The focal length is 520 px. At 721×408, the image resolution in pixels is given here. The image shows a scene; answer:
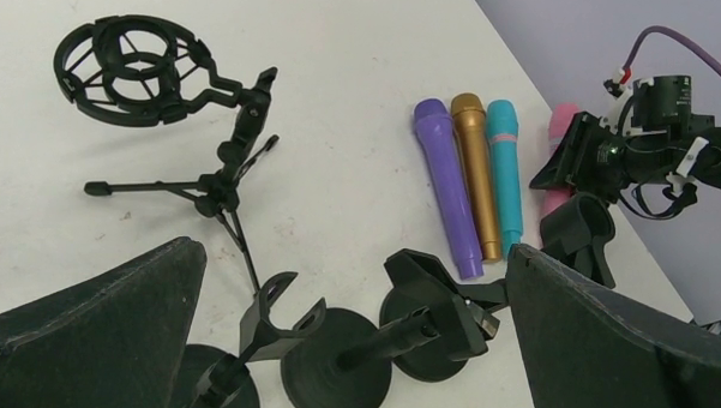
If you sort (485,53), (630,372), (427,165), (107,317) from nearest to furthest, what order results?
(630,372) → (107,317) → (427,165) → (485,53)

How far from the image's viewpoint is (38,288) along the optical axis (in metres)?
0.431

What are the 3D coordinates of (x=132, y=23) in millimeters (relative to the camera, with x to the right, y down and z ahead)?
(-155, -123, 351)

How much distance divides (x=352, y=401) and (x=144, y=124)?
30.7 centimetres

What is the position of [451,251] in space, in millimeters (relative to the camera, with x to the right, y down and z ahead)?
(108, 56, 615)

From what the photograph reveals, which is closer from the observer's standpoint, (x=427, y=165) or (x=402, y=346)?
(x=402, y=346)

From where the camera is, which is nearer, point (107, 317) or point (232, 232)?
point (107, 317)

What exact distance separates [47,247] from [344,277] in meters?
0.275

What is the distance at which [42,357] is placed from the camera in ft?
0.261

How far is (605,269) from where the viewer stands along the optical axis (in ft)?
1.233

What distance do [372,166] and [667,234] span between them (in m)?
0.502

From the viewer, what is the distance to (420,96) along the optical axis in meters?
0.719

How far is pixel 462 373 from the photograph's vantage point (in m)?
0.558

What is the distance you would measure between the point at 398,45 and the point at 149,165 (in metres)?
0.400

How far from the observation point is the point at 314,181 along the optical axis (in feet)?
1.927

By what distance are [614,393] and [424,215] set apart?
1.805ft

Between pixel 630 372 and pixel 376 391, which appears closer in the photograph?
pixel 630 372

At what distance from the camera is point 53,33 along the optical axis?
533mm

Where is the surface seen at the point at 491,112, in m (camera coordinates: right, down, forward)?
(0.184, -0.129, 0.722)

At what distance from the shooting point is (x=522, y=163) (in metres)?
0.745

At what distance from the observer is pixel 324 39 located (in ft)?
2.269

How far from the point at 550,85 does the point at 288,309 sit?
0.618 metres

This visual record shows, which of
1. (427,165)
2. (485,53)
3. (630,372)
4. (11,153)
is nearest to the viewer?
(630,372)
